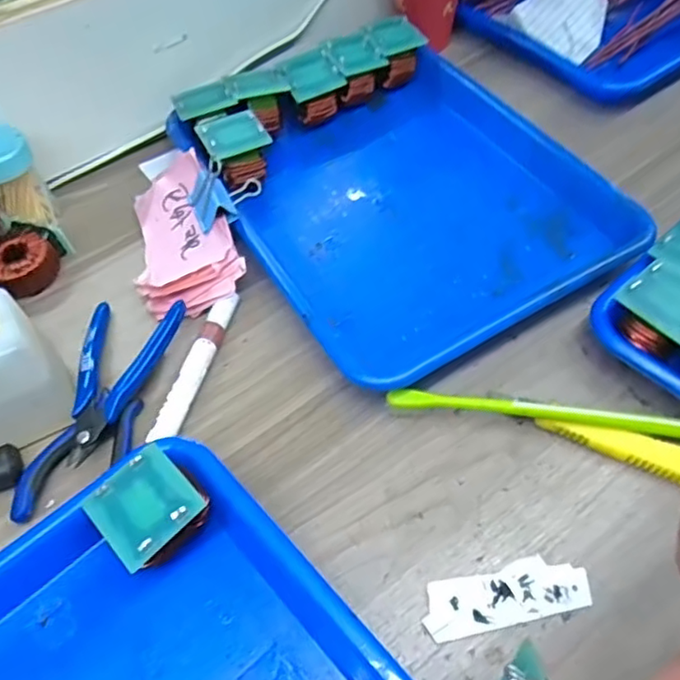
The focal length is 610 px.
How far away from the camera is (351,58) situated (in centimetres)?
52.4

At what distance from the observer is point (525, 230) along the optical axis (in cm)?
45.5

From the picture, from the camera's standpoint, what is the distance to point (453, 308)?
16.27 inches

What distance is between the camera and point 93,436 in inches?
13.70

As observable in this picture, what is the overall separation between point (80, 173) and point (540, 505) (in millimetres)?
432

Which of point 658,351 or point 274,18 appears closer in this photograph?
point 658,351

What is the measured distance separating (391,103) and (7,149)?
1.057 feet

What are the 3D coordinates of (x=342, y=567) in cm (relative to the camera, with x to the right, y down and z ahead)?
(0.1, 12.0, 31.9)

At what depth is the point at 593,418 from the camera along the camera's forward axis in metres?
0.34

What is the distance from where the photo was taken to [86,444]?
13.63 inches

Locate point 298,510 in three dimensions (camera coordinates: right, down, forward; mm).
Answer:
(-23, 94, 336)

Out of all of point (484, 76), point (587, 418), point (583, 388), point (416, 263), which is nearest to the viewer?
point (587, 418)

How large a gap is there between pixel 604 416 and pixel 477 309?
0.353ft

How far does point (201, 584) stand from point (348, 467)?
0.10m

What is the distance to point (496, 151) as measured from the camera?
1.658 ft

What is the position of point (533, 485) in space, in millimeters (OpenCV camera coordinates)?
(109, 82, 341)

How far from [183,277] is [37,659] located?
0.23 metres

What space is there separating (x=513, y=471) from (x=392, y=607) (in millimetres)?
103

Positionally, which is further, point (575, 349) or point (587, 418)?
point (575, 349)

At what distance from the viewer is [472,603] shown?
0.30 meters

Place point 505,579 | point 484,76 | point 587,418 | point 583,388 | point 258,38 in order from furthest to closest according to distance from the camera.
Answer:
point 484,76 > point 258,38 > point 583,388 > point 587,418 > point 505,579

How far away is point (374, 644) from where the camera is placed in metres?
0.27
